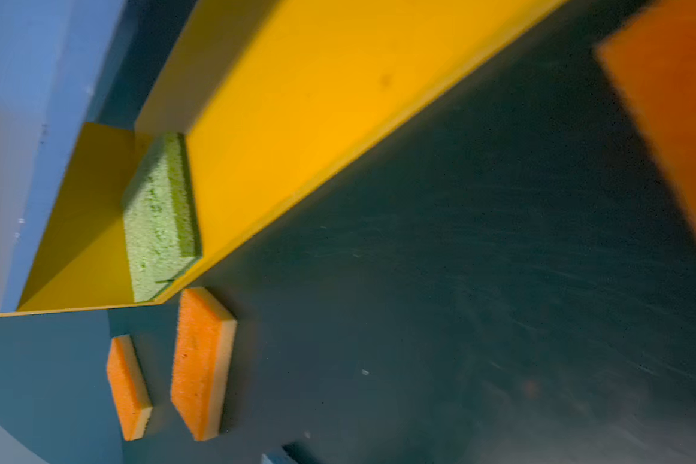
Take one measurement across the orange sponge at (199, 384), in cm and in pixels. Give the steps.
Actual size ≈ 12.8 cm
Edges: (194, 438), (210, 294)
Size in the image = √((210 - 194)² + (438 - 294)²) = 145 px
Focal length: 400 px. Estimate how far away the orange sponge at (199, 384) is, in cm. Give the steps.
Distance from the camera = focal length × actual size / size in the image = 400 × 12.8 / 145 = 35.3 cm
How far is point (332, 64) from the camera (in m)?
0.231
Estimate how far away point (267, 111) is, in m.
0.278
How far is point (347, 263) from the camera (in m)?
0.247
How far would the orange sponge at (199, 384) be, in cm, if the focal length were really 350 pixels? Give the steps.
Distance from the camera = focal length × actual size / size in the image = 350 × 12.8 / 145 = 30.9 cm
